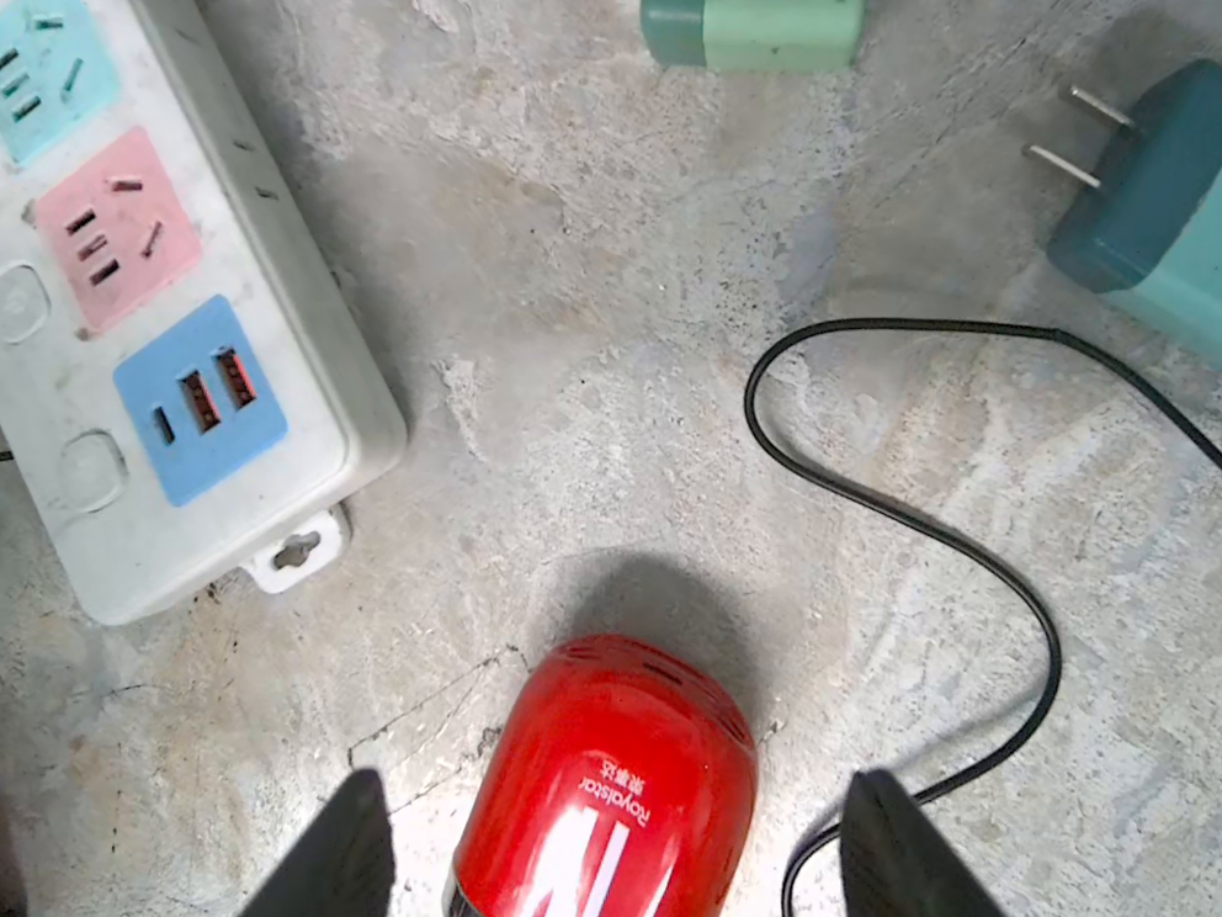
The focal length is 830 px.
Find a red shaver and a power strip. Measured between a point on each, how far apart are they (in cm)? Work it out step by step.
Red shaver: at (602, 841), depth ≈ 16.9 cm
Power strip: at (176, 369), depth ≈ 18.7 cm
Difference in the image plane ≈ 13.1 cm
Depth difference = 18.7 − 16.9 = 1.8 cm
Total distance = √(difference in the image plane² + depth difference²) = √(13.1² + 1.8²) = 13.2 cm
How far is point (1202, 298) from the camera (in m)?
0.157
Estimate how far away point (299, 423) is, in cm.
18.3
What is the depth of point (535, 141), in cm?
20.5
